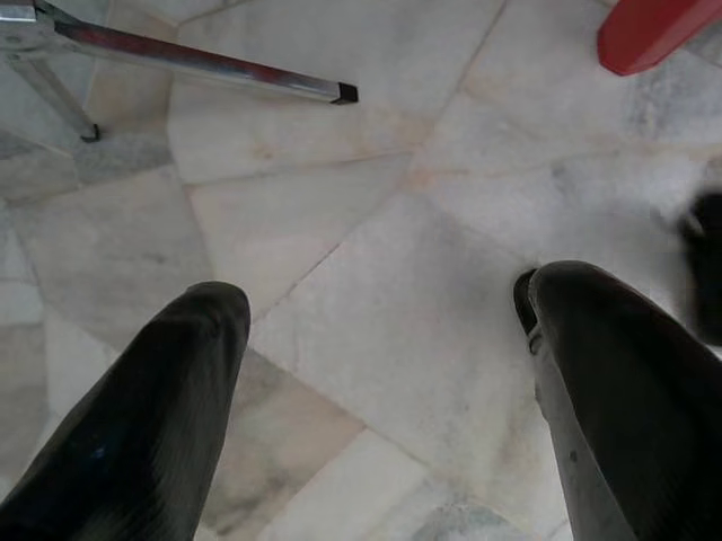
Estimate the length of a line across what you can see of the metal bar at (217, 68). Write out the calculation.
True size ≈ 34.8 cm
Opposite edges: (57, 31), (357, 101)
Size in pixels = √((357 - 57)² + (101 - 31)²) = 308 px
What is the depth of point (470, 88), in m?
0.604
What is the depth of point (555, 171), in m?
0.601
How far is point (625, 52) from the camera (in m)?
0.540
